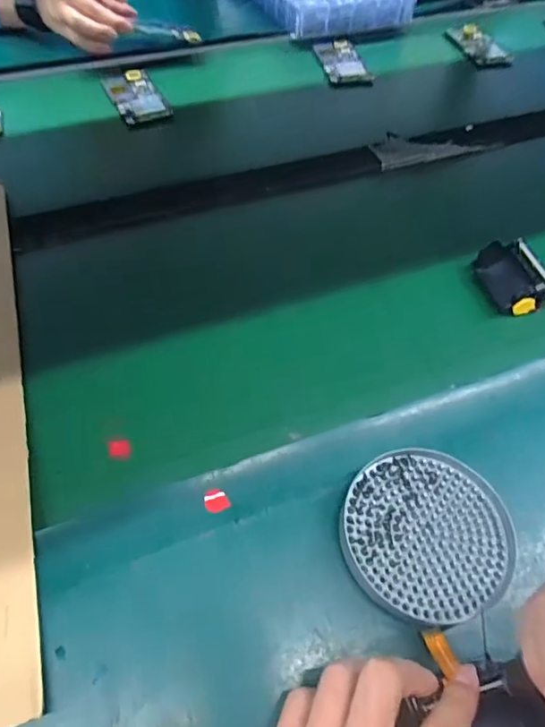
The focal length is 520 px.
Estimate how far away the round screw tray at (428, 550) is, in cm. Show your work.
Edge pixels: (425, 449), (425, 628)
Actual size ≈ 12.5 cm
Apparent size = 628 − 449 = 179 px
Depth = focal length × actual size / apparent size = 520 × 12.5 / 179 = 36.3 cm
